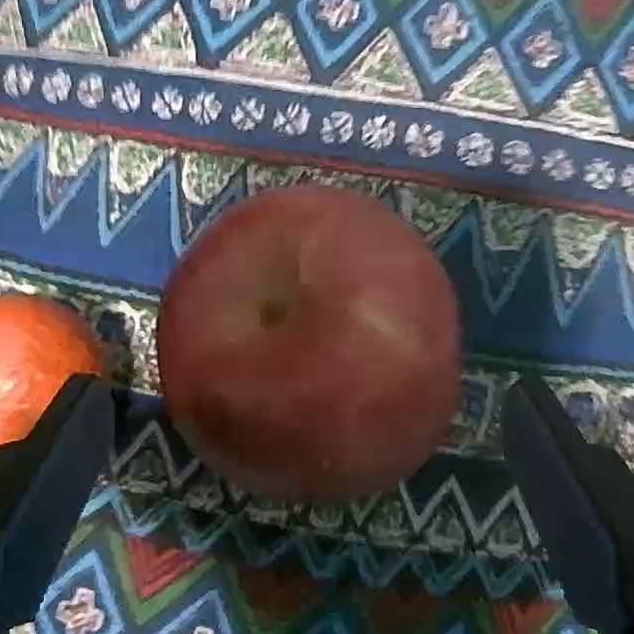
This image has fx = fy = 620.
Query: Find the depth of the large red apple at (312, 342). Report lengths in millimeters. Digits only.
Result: 118
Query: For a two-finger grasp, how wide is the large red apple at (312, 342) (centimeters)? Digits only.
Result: 6.6
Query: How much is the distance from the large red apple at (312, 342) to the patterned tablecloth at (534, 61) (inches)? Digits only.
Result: 5.2
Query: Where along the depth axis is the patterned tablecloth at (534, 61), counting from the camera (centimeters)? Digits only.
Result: 19.3
